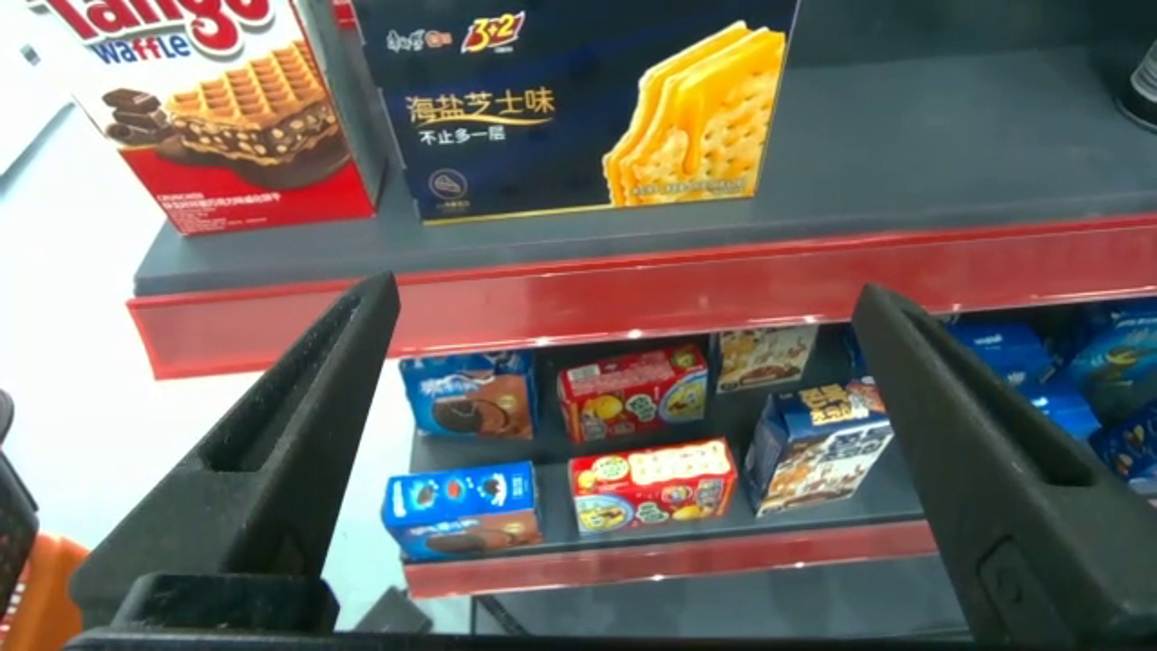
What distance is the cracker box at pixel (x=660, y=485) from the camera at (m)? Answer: 0.52
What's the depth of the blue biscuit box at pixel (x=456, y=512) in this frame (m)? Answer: 0.49
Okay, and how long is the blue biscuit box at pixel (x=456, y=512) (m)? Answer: 0.13
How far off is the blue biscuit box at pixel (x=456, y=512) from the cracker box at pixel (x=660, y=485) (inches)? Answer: 7
